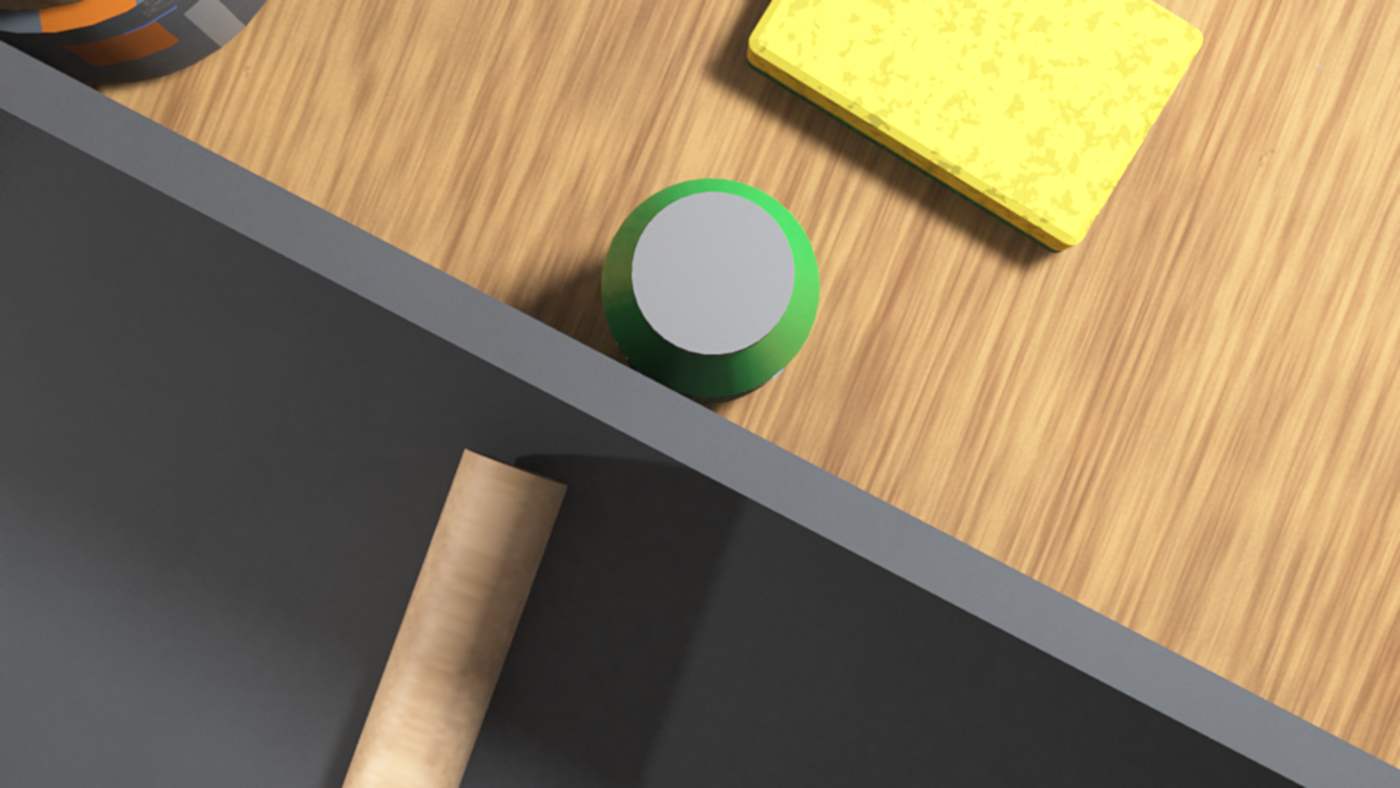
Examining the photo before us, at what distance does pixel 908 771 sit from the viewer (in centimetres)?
58.0

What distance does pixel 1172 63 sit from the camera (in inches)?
22.04

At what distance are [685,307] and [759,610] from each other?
0.142m

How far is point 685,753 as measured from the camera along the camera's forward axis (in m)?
0.579

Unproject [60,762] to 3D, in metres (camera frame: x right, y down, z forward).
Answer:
(-0.150, 0.086, 0.578)

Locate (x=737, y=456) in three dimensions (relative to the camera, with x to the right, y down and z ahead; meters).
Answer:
(0.006, 0.010, 0.414)

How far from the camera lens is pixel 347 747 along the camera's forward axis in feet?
1.899

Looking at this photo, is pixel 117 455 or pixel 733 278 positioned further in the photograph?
pixel 117 455

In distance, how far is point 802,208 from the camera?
586mm

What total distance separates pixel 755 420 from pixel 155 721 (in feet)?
0.516

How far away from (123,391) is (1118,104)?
0.240 m

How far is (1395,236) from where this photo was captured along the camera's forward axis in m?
0.587

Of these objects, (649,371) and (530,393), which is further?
(530,393)

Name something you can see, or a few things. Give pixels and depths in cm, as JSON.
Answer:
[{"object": "sponge", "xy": [989, 92], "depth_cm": 55.9}]

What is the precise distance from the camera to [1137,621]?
584 millimetres

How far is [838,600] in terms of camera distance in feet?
1.905

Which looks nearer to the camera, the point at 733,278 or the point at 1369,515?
the point at 733,278
